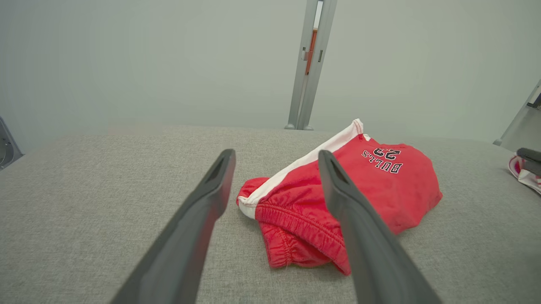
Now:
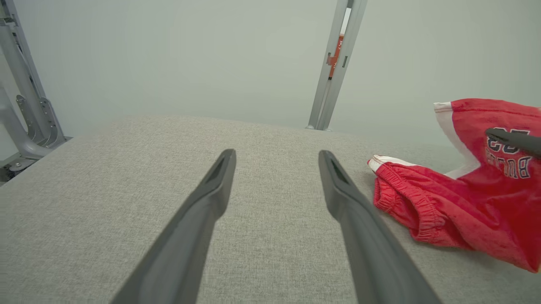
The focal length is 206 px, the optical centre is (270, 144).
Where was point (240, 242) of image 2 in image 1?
[206, 278]
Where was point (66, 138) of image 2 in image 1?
[23, 154]
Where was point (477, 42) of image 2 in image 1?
[449, 30]
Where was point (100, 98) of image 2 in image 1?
[58, 108]
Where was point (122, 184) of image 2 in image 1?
[64, 215]
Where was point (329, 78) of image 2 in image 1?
[306, 73]
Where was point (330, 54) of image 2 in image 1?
[305, 48]
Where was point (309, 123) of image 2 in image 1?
[289, 121]
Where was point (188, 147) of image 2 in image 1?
[148, 161]
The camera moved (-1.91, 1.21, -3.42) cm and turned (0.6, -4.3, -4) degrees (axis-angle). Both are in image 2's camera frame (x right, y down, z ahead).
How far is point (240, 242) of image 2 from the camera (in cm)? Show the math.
Match in image 1: (206, 278)
Lens distortion: small
Without the rotation = (206, 278) rotated by (-0.6, 4.3, 4) degrees = (213, 274)
Shift in y = 274 - 242 = 32 px
Pixels from centre = 274 - 144 = 130 px
Depth = (focal length · move down - pixels from centre · move ahead) / shift = (206 · 1.21 - 130 · (-3.42)) / 32 = (249.26 - (-444.6)) / 32 = 693.86 / 32 = 21.7 cm
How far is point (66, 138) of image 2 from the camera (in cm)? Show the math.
Match in image 1: (23, 154)
Lens distortion: too large to triangulate
Estimated depth ≈ 80.9 cm
